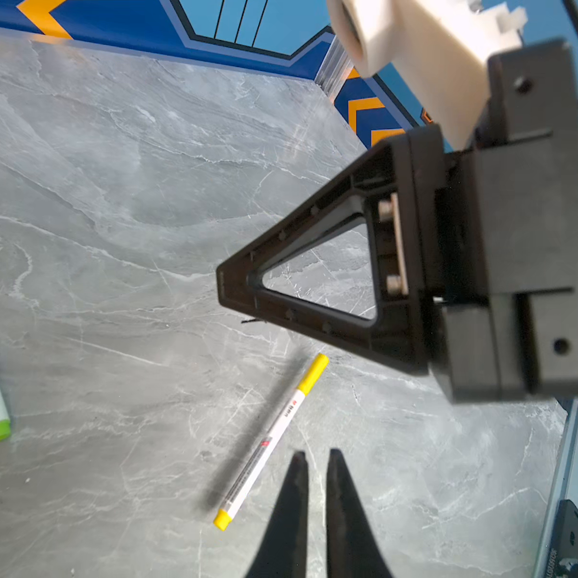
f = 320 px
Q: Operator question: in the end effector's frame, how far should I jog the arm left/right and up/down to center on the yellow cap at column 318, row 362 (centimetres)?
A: 0.1 centimetres left, then 10.7 centimetres down
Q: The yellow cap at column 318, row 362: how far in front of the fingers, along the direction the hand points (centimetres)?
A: approx. 17.3 centimetres
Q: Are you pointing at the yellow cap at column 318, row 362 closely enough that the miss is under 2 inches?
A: no
